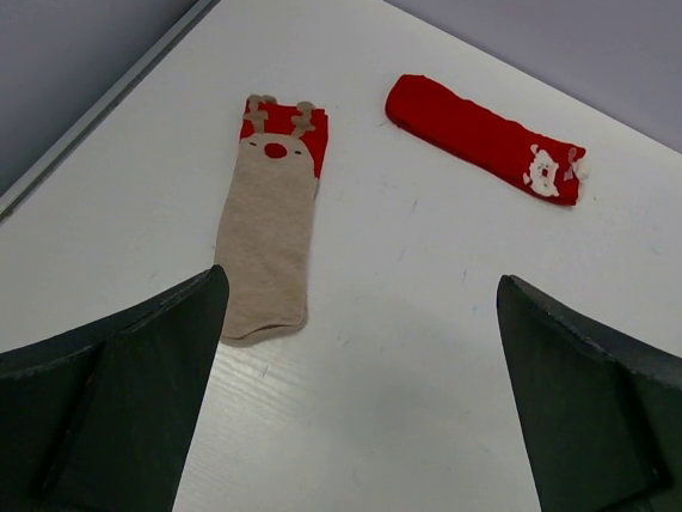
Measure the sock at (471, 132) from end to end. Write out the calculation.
True size ≈ 23.4 cm
Edges: (389, 95), (580, 181)
Size in pixels = √((580 − 389)² + (181 − 95)²) = 209 px
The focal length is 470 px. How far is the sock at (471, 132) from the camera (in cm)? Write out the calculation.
Distance from the camera = focal length × true size ÷ size in pixels = 470 × 23.4 ÷ 209 = 52.6 cm
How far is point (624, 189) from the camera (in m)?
0.56
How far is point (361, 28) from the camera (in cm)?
57.1
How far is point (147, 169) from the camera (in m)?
0.42
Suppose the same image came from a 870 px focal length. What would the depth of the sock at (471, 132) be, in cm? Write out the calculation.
Distance from the camera = focal length × true size ÷ size in pixels = 870 × 23.4 ÷ 209 = 97.4 cm
